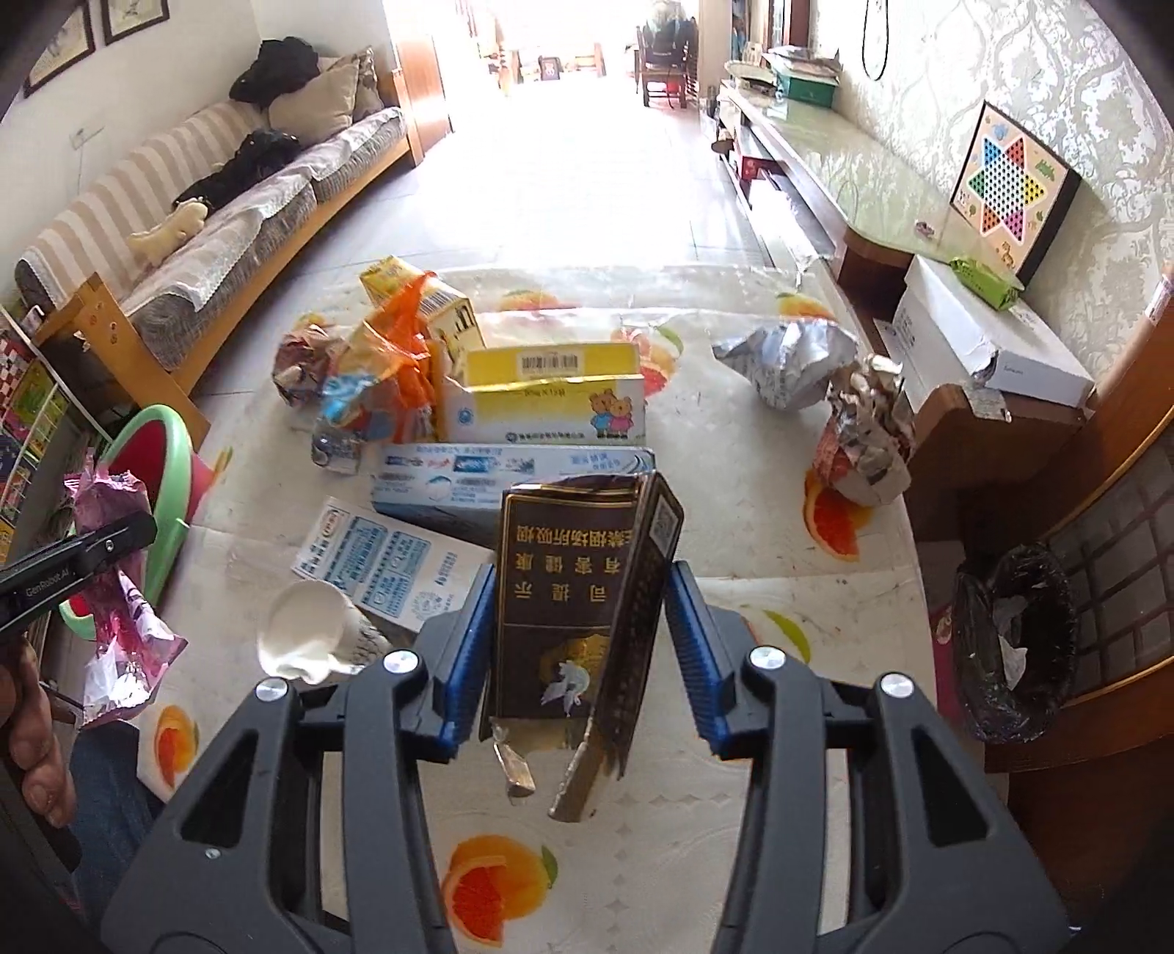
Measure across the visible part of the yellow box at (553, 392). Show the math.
True size ≈ 11.8 cm
Edge pixels: (443, 390), (643, 394)
Size in pixels = √((643 - 443)² + (394 - 390)²) = 200 px
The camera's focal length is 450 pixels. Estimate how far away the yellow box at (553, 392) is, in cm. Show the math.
Depth = focal length · true size / size in pixels = 450 · 11.8 / 200 = 26.6 cm
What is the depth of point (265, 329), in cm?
117.4
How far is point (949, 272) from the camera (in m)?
0.470
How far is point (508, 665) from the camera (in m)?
0.103
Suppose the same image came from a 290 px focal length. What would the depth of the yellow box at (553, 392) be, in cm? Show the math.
Depth = focal length · true size / size in pixels = 290 · 11.8 / 200 = 17.1 cm
